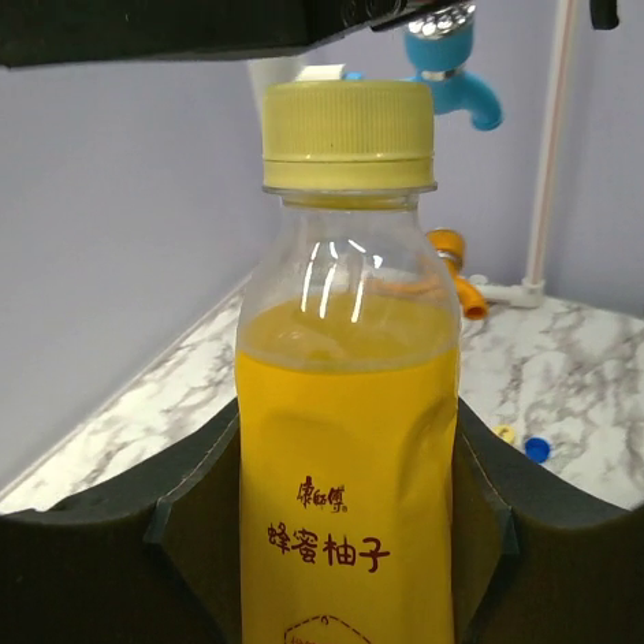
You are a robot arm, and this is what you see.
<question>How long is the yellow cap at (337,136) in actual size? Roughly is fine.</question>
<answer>3 cm</answer>
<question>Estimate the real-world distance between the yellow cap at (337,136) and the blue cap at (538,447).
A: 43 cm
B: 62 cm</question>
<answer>B</answer>
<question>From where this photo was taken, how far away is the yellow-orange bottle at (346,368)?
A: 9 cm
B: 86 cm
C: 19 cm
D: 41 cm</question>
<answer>A</answer>
